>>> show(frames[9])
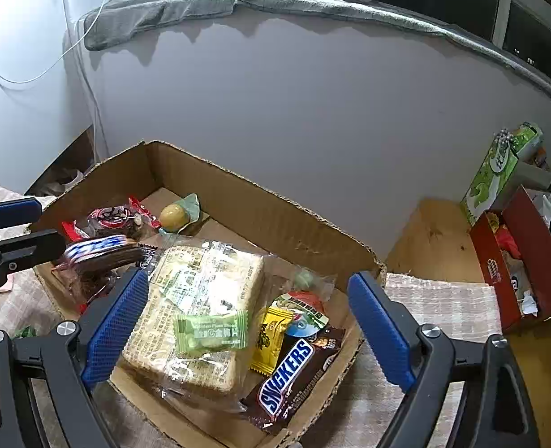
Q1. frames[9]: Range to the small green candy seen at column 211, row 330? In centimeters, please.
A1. 16.1

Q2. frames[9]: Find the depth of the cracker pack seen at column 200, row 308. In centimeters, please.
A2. 17.4

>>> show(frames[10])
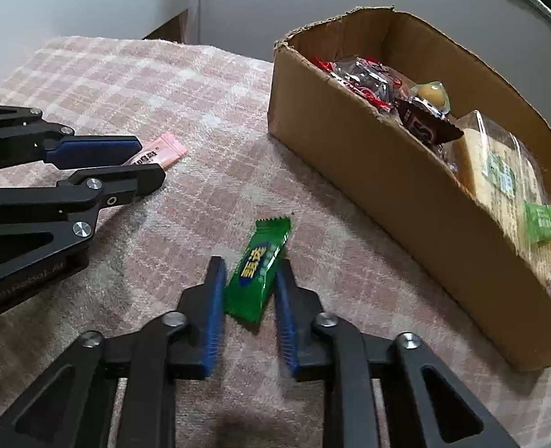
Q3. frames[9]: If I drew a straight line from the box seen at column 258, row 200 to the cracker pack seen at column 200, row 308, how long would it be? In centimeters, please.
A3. 9.9

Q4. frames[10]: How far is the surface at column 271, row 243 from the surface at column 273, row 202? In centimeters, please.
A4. 3.2

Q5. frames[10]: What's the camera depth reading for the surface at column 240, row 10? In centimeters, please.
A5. 50.1

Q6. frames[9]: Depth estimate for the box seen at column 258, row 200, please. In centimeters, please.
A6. 22.6

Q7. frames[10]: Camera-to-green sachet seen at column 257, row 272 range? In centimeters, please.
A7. 11.2

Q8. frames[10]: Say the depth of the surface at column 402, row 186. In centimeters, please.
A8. 11.1

